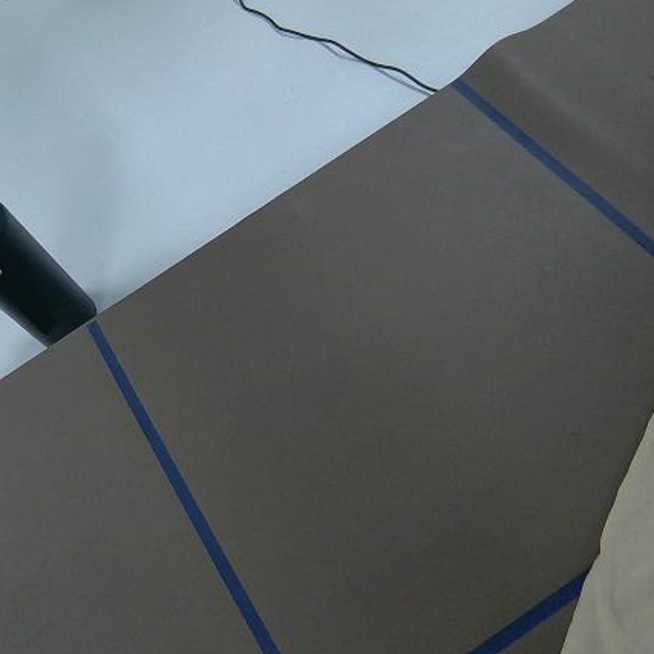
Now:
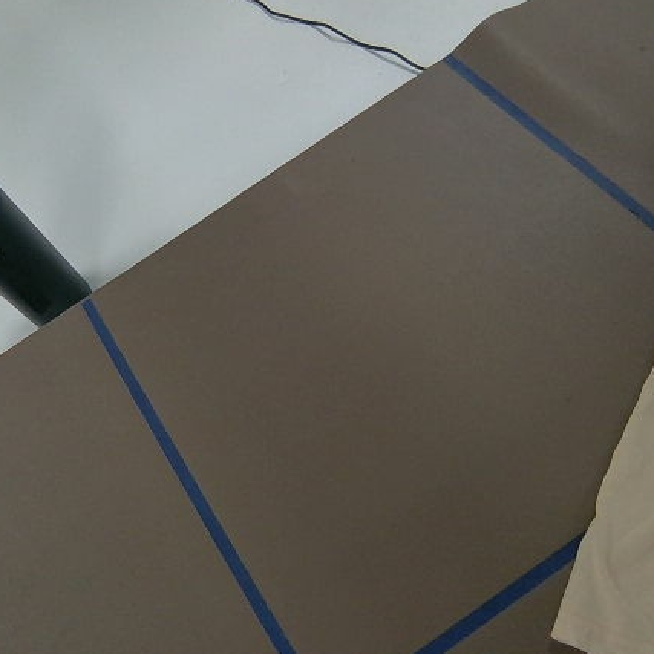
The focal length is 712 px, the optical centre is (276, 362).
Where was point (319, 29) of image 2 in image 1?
[326, 46]
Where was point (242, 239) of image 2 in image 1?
[248, 264]
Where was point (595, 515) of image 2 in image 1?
[599, 553]
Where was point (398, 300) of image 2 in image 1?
[404, 329]
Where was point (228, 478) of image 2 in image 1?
[233, 507]
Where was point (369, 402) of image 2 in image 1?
[374, 432]
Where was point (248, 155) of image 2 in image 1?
[255, 173]
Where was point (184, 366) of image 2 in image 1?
[189, 392]
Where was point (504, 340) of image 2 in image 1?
[510, 372]
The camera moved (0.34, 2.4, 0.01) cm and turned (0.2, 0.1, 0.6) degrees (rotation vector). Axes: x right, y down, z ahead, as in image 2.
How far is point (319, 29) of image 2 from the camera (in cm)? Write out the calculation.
In image 1: (326, 46)
Lens distortion: small
Corrected for the turn = (326, 46) rotated by (-0.2, -0.1, -0.6) degrees = (321, 49)
Parallax in y = 49 - 29 = 20 px
Pixels from centre = 49 - 362 = -313 px
Depth = (focal length * move down - pixels from centre * move ahead) / parallax = (712 * 2.4 - (-313) * 0.01) / 20 = (1708.8 - (-3.13)) / 20 = 1711.93 / 20 = 85.6 cm
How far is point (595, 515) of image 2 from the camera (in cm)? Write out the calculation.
In image 1: (599, 553)
Lens distortion: small
Corrected for the turn = (599, 553) rotated by (-0.2, -0.1, -0.6) degrees = (600, 552)
Parallax in y = 552 - 515 = 37 px
Pixels from centre = 552 - 362 = 190 px
Depth = (focal length * move down - pixels from centre * move ahead) / parallax = (712 * 2.4 - 190 * 0.01) / 37 = (1708.8 - 1.9) / 37 = 1706.9 / 37 = 46.1 cm
